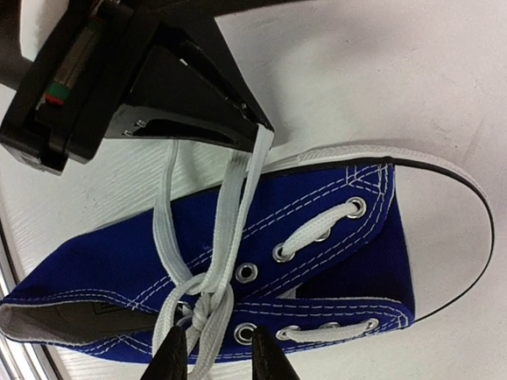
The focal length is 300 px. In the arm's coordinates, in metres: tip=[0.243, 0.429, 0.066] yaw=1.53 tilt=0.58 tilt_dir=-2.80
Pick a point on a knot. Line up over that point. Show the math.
Knot: at (205, 302)
Going straight down, the gripper lands at: (235, 321)
Gap right in the picture ≈ -0.011 m
Gap up in the picture ≈ 0.008 m
Picture right, in the arm's axes = (cos(yaw), sin(yaw)) = (cos(1.53), sin(1.53)) = (0.041, 0.999)
Picture up, in the arm's axes = (-sin(yaw), cos(yaw)) = (-0.999, 0.041)
Move = gap right · picture right + gap up · picture up = -0.011 · (0.041, 0.999) + 0.008 · (-0.999, 0.041) = (-0.008, -0.011) m
New position = tip + move = (0.243, 0.429) + (-0.008, -0.011) = (0.235, 0.418) m
Length of the move = √((-0.008)² + (-0.011)²) = 0.014 m
Lined up to begin with (within 0.02 m)? 0.014 < 0.02, so yes
